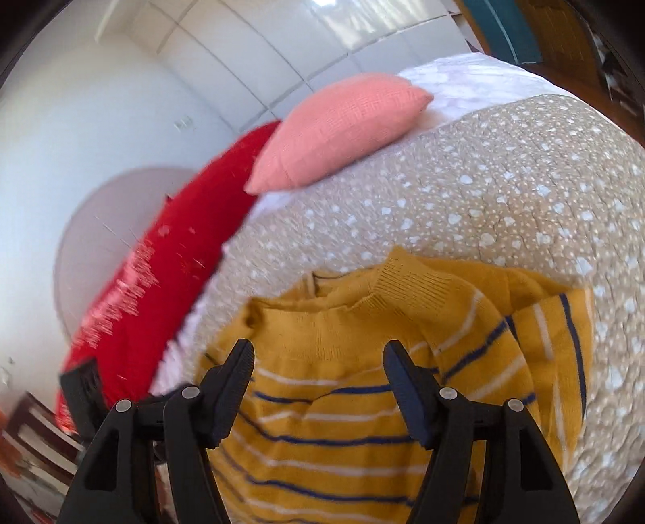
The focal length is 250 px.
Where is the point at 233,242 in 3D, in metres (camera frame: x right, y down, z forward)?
(-0.202, -0.082, 0.567)

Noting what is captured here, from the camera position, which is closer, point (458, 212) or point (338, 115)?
point (458, 212)

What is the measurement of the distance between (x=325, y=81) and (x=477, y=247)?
1.93m

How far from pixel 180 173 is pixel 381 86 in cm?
169.4

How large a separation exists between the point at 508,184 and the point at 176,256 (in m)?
0.63

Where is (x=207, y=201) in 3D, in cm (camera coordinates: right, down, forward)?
(-30.3, -20.8, 61.4)

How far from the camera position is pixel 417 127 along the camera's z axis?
38.4 centimetres

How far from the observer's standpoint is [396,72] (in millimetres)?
1250

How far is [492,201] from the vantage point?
199 millimetres

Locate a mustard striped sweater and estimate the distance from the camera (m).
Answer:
[342, 403], 0.177 m

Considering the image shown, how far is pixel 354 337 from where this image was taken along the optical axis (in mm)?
196

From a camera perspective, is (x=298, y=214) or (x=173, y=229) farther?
(x=173, y=229)

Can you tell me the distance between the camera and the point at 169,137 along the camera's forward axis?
143.8cm

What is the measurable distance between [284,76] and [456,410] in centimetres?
216.6

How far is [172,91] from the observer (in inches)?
56.26

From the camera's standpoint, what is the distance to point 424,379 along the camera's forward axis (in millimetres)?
79

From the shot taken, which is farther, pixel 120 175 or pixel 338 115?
pixel 120 175

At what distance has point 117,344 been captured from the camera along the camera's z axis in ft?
1.36
